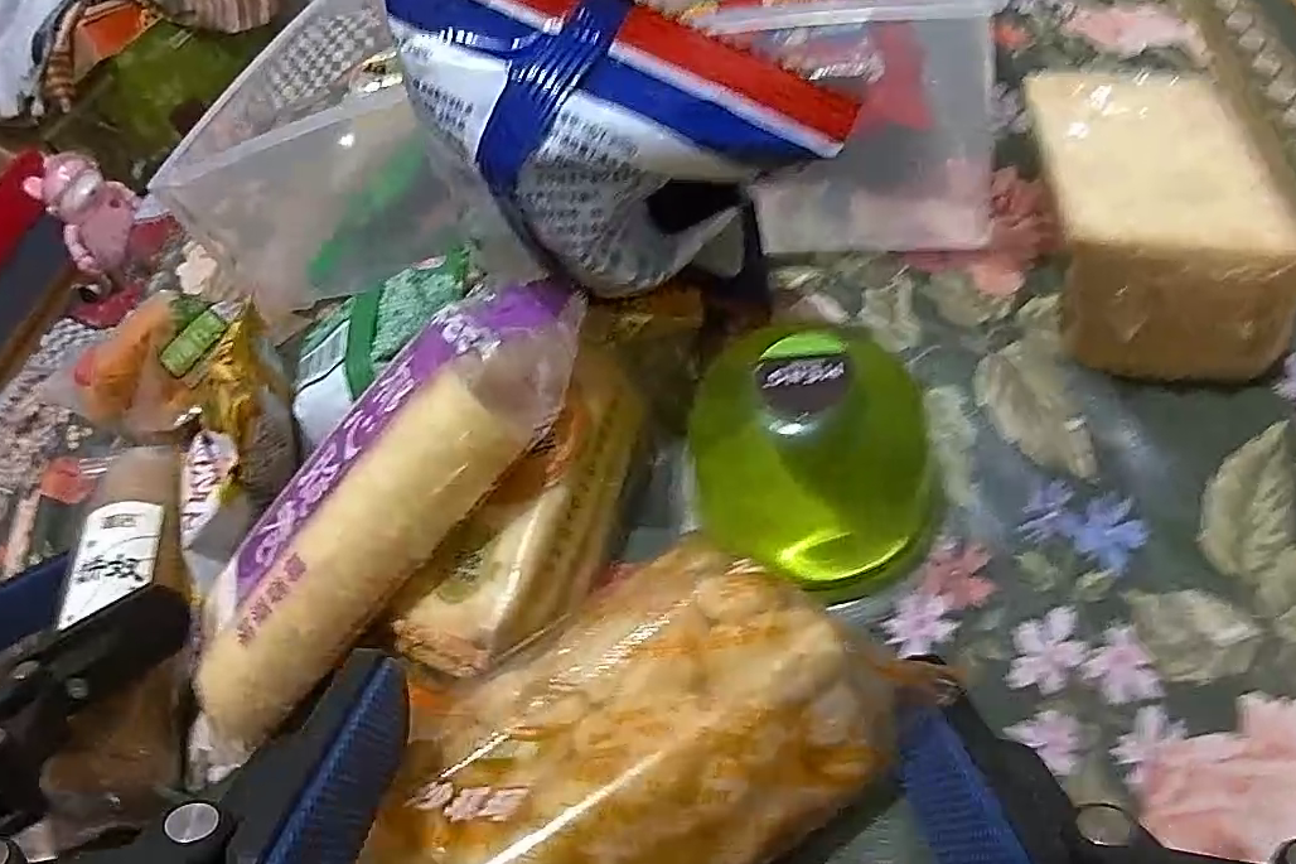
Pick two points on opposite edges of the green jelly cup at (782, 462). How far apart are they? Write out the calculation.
Real size ≈ 4.3 cm
Endpoints: (690, 467), (932, 455)
Size in pixels = √((932 − 690)² + (467 − 455)²) = 242 px
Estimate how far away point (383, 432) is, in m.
0.138
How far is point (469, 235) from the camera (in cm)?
16.0
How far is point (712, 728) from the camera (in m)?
0.091
